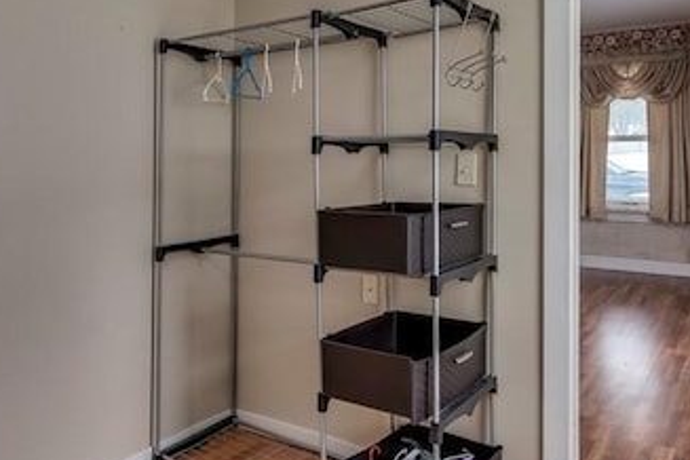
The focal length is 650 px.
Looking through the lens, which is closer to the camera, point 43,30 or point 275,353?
point 43,30

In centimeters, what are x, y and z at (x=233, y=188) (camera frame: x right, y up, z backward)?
(-52, 19, -293)

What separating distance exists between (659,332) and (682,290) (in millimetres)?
1668

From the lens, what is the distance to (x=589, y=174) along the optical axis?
7087 mm

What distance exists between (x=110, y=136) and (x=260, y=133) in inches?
27.8

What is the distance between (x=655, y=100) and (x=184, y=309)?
5607 mm

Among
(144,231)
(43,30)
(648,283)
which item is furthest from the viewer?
(648,283)

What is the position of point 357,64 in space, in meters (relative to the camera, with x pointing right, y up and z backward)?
(0.04, 0.67, -2.56)

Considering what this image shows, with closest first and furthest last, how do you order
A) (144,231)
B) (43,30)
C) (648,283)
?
1. (43,30)
2. (144,231)
3. (648,283)

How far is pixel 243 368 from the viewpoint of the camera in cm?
302

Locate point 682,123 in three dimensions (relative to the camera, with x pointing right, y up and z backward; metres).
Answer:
(3.20, 1.05, -6.56)

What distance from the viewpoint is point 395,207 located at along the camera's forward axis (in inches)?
97.3

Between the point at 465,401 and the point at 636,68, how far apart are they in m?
5.59

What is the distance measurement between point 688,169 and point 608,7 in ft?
6.43

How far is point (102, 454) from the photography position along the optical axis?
2431 mm

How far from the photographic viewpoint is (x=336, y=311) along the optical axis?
2.71 metres

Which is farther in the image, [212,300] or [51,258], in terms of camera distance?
[212,300]

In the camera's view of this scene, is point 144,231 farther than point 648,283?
No

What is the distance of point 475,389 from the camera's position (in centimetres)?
228

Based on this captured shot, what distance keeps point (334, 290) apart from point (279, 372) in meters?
0.50

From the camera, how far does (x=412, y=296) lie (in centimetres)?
253

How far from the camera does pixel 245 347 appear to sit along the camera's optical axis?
9.87 feet

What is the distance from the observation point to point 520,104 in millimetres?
2243
